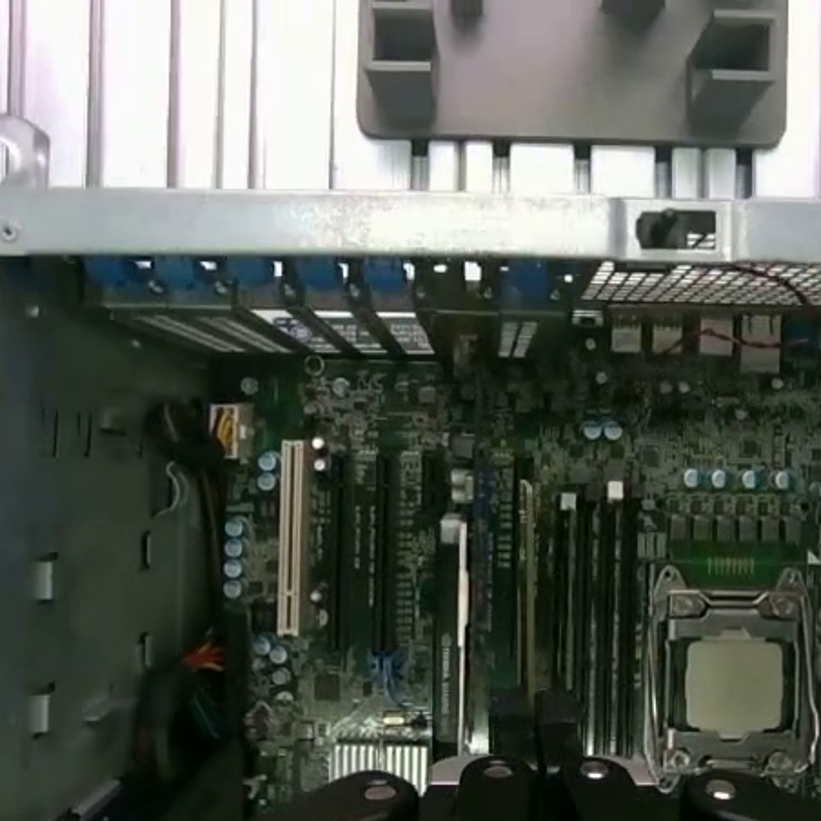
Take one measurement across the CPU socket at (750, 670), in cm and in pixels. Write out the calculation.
True span ≈ 7.6 cm
Edge pixels: (645, 674), (812, 669)
Apparent span = sqrt((812 - 645)^2 + (674 - 669)^2) = 167 px
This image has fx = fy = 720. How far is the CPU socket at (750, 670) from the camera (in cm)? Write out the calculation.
Depth = focal length * true span / apparent span = 720 * 7.6 / 167 = 32.8 cm
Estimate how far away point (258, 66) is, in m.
0.351
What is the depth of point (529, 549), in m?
0.326
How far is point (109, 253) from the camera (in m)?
0.178
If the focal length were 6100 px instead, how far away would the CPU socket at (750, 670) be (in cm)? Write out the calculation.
Depth = focal length * true span / apparent span = 6100 * 7.6 / 167 = 277.6 cm
